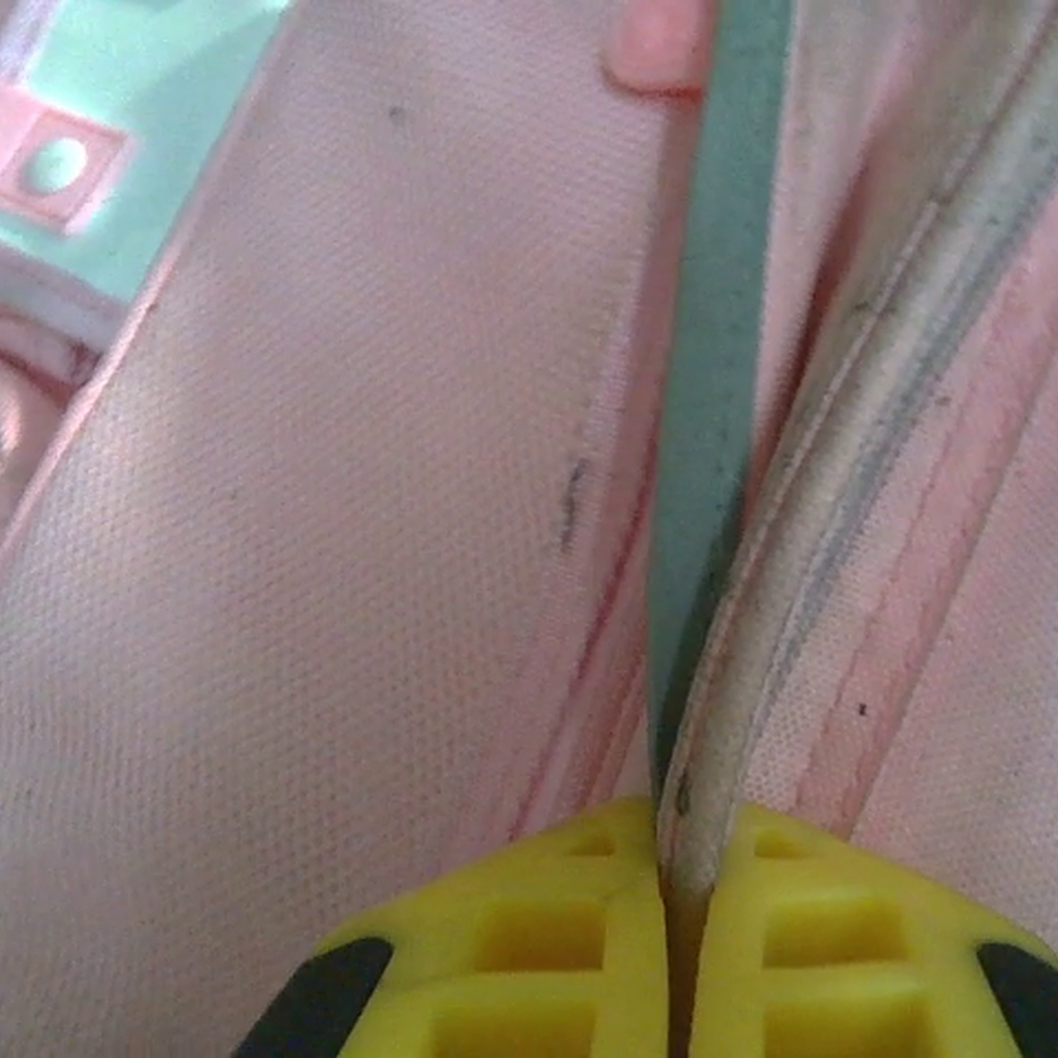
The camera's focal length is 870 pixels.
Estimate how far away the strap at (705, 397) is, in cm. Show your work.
Physical size: about 1.0 cm
Opposite edges: (666, 394), (752, 402)
Size in the image = sqrt((752 - 666)^2 + (402 - 394)^2) = 86 px
Depth = focal length * physical size / size in the image = 870 * 1.0 / 86 = 10.1 cm
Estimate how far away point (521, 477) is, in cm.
11.0
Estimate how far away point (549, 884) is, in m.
0.073
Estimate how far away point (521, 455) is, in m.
0.110
